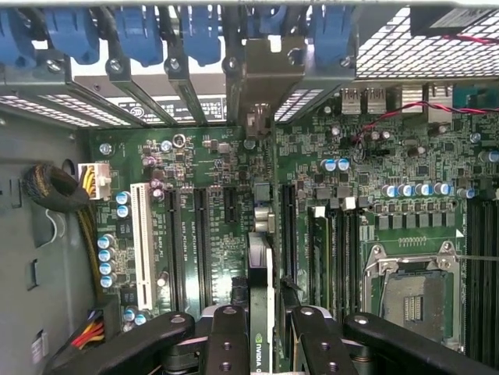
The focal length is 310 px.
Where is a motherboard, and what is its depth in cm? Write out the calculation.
Position in the image: (368, 234)
Edge pixels: (98, 205), (476, 230)
Span in the image = √((476 - 98)² + (230 - 205)²) = 379 px
Physical span ≈ 28.0 cm
Distance = focal length · physical span / span in the image = 310 · 28.0 / 379 = 22.9 cm
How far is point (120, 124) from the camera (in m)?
0.198
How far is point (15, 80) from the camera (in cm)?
10.4
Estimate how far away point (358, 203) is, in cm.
21.3
